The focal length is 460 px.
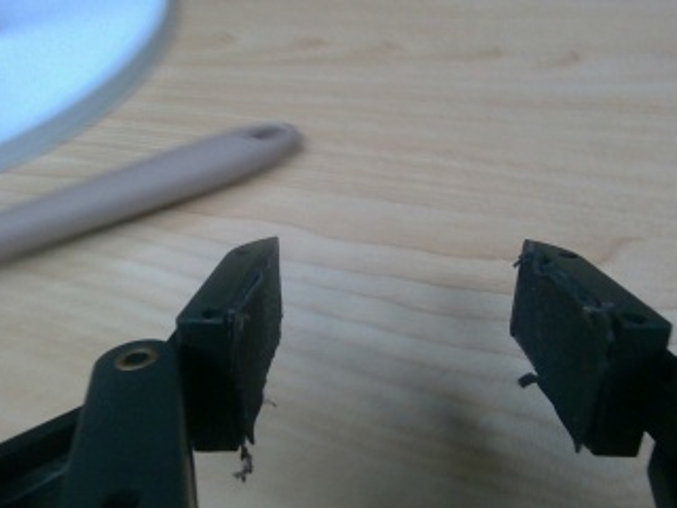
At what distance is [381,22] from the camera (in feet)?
0.762

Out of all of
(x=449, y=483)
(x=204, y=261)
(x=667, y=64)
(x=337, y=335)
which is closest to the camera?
(x=449, y=483)

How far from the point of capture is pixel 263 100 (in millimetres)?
210

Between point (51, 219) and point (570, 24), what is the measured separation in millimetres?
239

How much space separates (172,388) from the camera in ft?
0.201

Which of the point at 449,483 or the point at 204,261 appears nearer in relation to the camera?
the point at 449,483

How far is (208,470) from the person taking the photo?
0.412 feet

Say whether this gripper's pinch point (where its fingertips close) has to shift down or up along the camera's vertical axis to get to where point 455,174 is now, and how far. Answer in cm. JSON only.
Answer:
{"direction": "up", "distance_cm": 3.6}

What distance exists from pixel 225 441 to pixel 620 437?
0.205 feet

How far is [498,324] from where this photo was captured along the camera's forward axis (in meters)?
0.137

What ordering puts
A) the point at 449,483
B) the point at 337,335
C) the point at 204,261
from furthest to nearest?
the point at 204,261 > the point at 337,335 > the point at 449,483

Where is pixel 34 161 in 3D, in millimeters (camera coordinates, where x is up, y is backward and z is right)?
(41, -207, -135)

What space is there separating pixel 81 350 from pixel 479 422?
125 mm

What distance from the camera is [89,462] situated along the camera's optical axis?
0.051 m

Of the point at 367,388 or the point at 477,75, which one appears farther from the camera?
the point at 477,75

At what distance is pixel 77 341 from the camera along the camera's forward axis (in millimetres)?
153

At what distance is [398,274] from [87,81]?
17.4 cm

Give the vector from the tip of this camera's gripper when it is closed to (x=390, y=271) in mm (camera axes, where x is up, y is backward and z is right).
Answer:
(0, -40, 5)

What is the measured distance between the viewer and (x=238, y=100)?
21.2 centimetres

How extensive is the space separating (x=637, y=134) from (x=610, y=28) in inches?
2.76

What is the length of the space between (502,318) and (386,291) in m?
0.037

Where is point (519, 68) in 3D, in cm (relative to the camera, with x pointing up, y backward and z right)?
(8.2, -19.9, 8.0)

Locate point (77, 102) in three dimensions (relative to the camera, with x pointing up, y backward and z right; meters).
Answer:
(0.068, -0.209, -0.117)

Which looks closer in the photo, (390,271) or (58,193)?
(390,271)

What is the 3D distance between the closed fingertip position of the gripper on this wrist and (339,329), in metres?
0.037

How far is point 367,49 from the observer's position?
0.723 ft

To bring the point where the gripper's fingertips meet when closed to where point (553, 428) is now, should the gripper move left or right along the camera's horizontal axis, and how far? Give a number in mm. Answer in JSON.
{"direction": "right", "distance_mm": 44}
